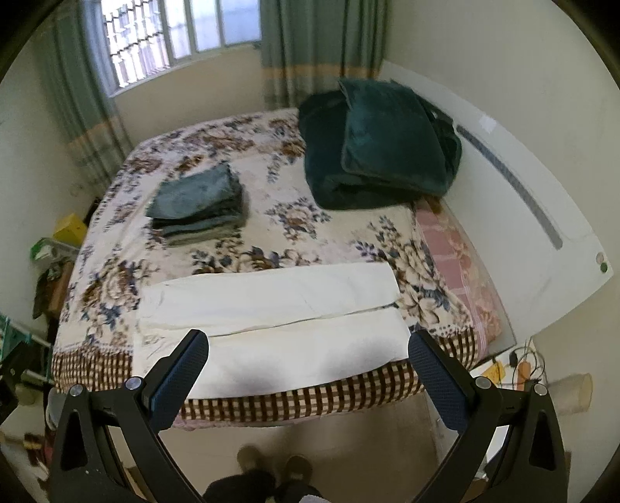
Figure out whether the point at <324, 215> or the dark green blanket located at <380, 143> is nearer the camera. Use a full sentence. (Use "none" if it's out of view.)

Of the two, the dark green blanket located at <380, 143> and the point at <324, 215>, the one nearest the camera is the dark green blanket located at <380, 143>.

